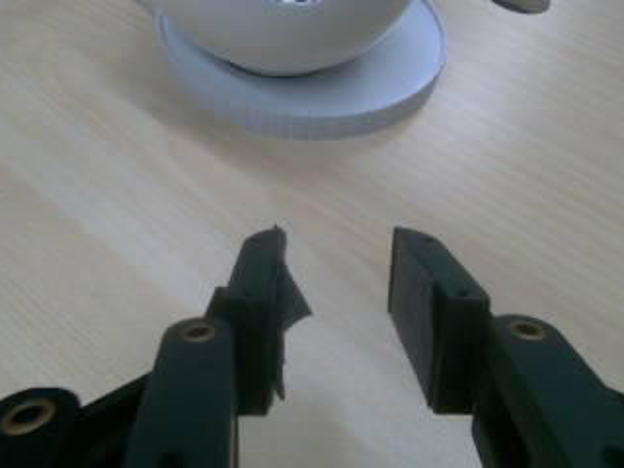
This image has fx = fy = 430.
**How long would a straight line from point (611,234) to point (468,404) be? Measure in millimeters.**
170 mm

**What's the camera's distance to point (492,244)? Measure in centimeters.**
19.3 cm

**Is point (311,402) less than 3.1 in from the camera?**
no

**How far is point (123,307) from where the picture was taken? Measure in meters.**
0.161 m

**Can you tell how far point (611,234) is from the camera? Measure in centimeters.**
20.3 cm

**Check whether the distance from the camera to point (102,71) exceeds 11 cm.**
yes

